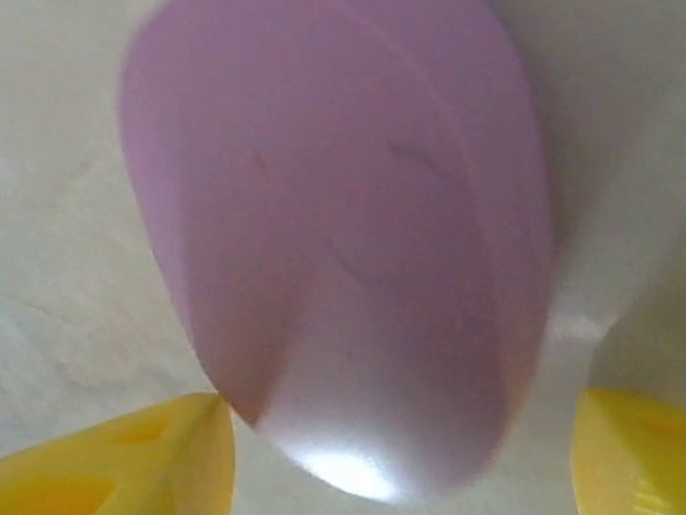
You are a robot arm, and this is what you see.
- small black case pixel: Small black case not found
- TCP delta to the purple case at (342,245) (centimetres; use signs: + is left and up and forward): [0.5, 3.7, -1.4]
